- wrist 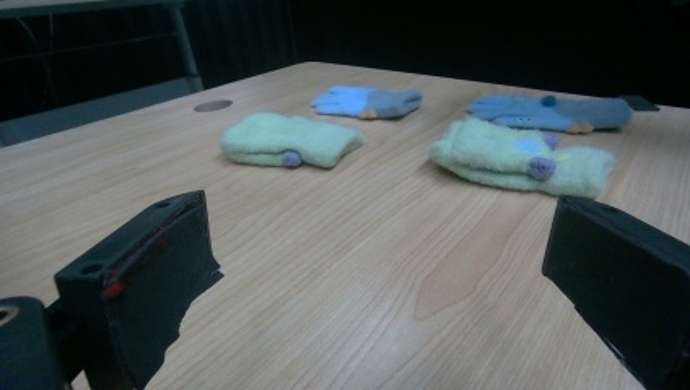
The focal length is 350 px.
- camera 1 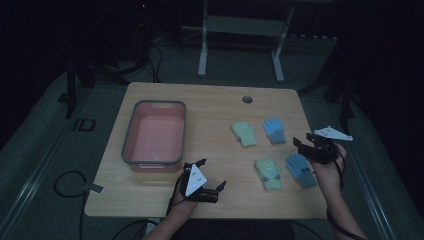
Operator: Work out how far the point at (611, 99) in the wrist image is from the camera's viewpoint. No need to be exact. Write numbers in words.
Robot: thirty-two centimetres
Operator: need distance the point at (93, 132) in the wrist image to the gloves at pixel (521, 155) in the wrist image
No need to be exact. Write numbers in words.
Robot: forty-five centimetres
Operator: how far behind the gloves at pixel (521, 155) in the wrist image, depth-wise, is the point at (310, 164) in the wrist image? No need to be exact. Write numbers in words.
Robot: six centimetres
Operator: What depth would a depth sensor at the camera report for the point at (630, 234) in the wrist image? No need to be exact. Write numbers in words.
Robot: seven centimetres
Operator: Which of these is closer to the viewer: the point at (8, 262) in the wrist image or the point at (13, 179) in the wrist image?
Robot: the point at (8, 262) in the wrist image
